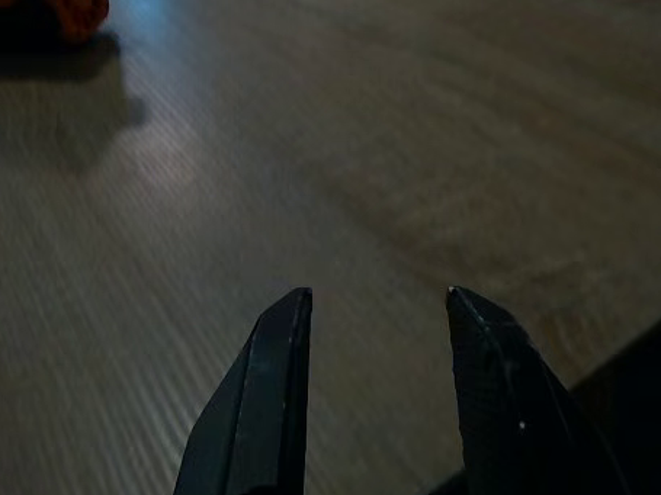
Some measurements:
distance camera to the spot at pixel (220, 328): 18.9 cm.
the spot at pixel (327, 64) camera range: 32.5 cm.
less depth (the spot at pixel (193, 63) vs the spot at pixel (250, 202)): The spot at pixel (250, 202).
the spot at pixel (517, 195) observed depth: 23.0 cm.
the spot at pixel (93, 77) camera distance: 33.0 cm.
